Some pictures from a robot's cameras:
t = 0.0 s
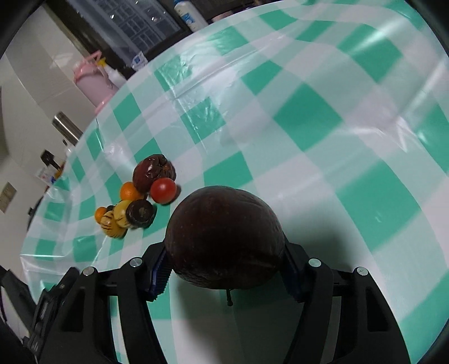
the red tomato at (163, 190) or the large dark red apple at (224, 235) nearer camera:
large dark red apple
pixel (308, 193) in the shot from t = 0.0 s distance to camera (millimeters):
128
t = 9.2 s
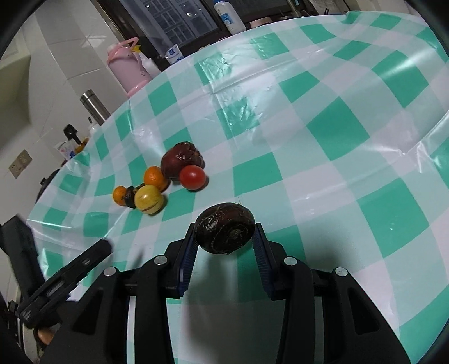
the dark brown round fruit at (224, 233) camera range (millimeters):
102
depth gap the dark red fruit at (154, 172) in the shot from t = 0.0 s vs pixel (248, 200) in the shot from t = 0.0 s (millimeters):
137
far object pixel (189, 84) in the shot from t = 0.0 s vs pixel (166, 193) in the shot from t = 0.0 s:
pixel (189, 84) in the shot from t = 0.0 s
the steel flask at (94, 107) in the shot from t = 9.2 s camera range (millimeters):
465
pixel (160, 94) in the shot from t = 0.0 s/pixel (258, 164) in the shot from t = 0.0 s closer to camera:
pixel (258, 164) in the shot from t = 0.0 s
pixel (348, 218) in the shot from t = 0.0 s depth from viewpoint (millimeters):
98
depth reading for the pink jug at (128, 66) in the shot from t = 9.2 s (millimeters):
500
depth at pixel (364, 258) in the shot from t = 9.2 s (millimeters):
83
